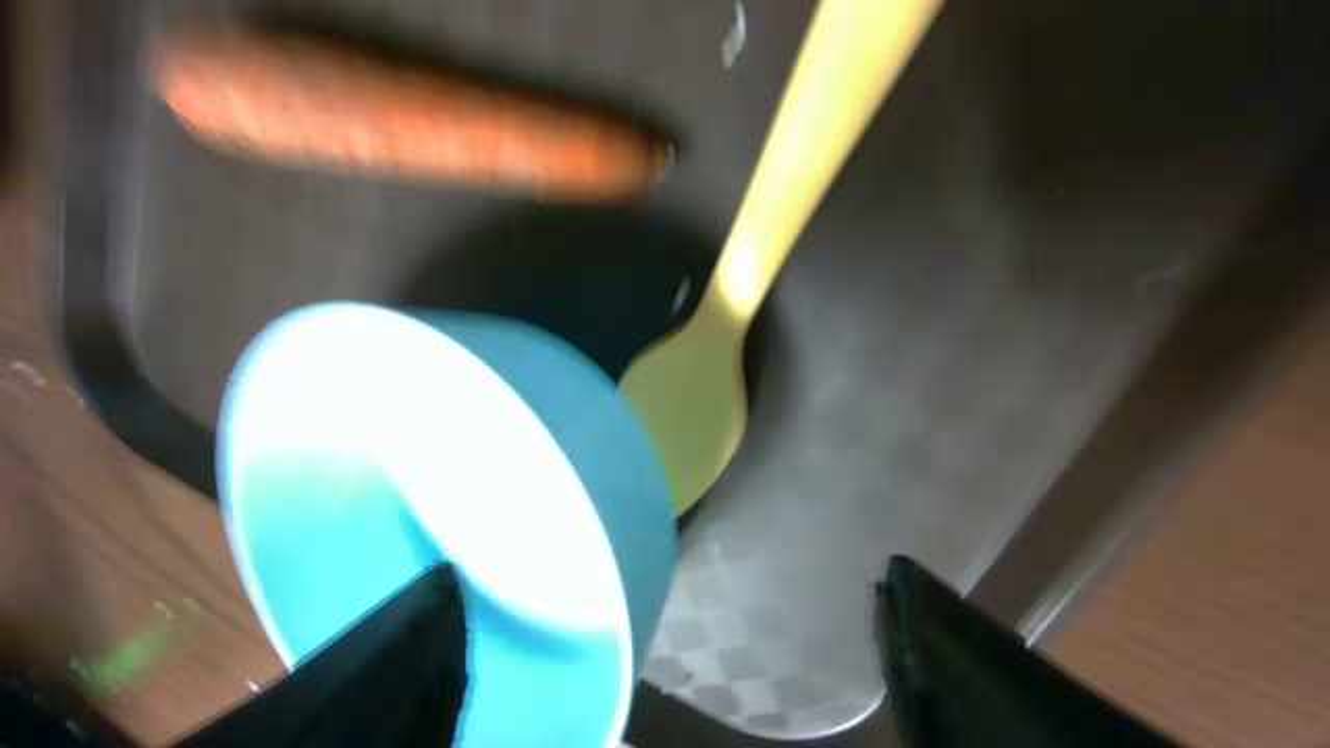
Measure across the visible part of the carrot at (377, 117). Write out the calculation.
True size ≈ 13.0 cm
Opposite edges: (154, 73), (659, 174)
Size in pixels = √((659 - 154)² + (174 - 73)²) = 515 px
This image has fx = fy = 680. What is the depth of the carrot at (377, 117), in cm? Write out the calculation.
Depth = focal length · true size / size in pixels = 680 · 13.0 / 515 = 17.2 cm
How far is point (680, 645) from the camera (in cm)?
20.0
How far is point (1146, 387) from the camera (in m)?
0.14
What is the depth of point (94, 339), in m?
0.23
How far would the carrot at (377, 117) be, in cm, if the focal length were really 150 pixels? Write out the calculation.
Depth = focal length · true size / size in pixels = 150 · 13.0 / 515 = 3.8 cm
